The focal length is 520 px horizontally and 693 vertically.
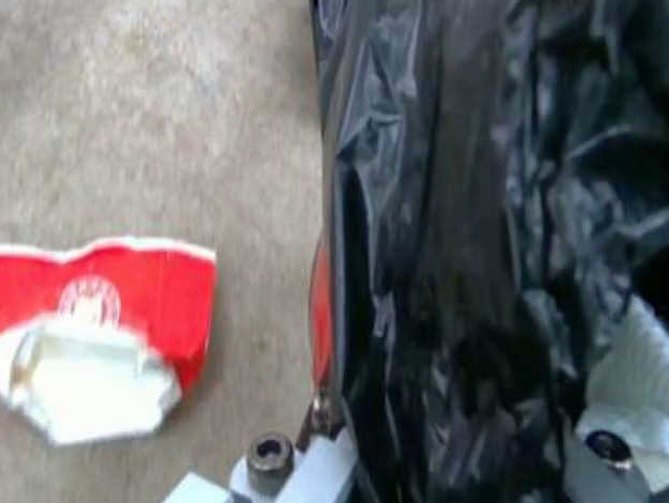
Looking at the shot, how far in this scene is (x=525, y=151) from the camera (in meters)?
0.07

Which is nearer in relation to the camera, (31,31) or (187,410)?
(187,410)

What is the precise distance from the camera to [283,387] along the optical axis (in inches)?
15.97

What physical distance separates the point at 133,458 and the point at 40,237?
151mm

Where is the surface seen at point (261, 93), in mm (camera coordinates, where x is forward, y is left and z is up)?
(523, 72, 116)

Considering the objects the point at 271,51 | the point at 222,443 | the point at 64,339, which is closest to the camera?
the point at 64,339

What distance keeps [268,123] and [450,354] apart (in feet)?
1.46

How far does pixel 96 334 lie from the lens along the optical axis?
0.33 meters

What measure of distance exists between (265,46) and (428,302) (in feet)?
1.66

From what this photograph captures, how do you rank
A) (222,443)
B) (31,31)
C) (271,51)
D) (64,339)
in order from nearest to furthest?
(64,339) → (222,443) → (31,31) → (271,51)

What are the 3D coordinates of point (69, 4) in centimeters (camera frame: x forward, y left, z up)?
(51.1, 25.1, 17.5)

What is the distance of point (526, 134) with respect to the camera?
72mm

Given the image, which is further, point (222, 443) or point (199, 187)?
point (199, 187)

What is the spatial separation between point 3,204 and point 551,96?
1.433 feet

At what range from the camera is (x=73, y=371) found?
331 mm

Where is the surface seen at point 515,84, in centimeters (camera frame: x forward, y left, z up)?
(7.3, -2.5, 1.7)

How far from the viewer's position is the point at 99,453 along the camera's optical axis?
347 millimetres

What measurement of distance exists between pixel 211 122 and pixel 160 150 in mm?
52

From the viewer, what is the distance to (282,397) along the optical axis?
403mm

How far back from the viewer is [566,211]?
0.246 ft

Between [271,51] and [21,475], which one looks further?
[271,51]

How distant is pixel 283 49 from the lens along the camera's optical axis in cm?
55.6

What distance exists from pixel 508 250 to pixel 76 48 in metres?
0.51
